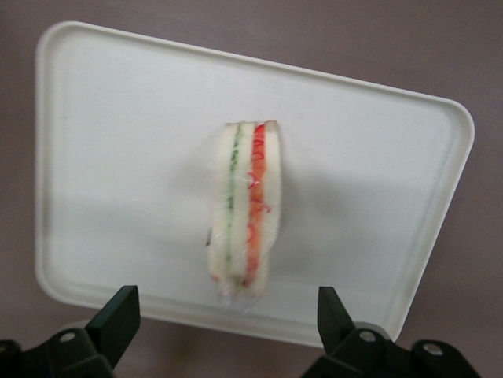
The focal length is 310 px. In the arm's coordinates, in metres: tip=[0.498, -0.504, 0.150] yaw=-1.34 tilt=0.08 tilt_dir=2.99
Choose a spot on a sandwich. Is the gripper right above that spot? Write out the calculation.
Sandwich: pixel (244, 209)
Spot straight below the gripper: (237, 253)
Error right in the picture ≈ 0.004 m
Error up in the picture ≈ 0.026 m
Picture right, in the arm's axes = (cos(yaw), sin(yaw)) = (cos(-1.34), sin(-1.34)) = (0.229, -0.973)
Picture up, in the arm's axes = (-sin(yaw), cos(yaw)) = (0.973, 0.229)
Move = error right · picture right + error up · picture up = 0.004 · (0.229, -0.973) + 0.026 · (0.973, 0.229) = (0.026, 0.002) m
Target = tip + move = (0.498, -0.504) + (0.026, 0.002) = (0.524, -0.502) m
Length of the move = √(0.026² + 0.002²) = 0.026 m
Lined up (within 0.02 m)? 0.026 ≥ 0.02, so no
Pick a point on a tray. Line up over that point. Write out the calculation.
Tray: pixel (118, 157)
Spot straight below the gripper: (237, 253)
Error right in the picture ≈ -0.118 m
Error up in the picture ≈ 0.054 m
Picture right, in the arm's axes = (cos(yaw), sin(yaw)) = (cos(-1.34), sin(-1.34)) = (0.229, -0.973)
Picture up, in the arm's axes = (-sin(yaw), cos(yaw)) = (0.973, 0.229)
Move = error right · picture right + error up · picture up = -0.118 · (0.229, -0.973) + 0.054 · (0.973, 0.229) = (0.026, 0.127) m
Target = tip + move = (0.498, -0.504) + (0.026, 0.127) = (0.524, -0.377) m
Length of the move = √(0.026² + 0.127²) = 0.130 m
Lined up before moving (within 0.02 m)? 0.130 ≥ 0.02, so no
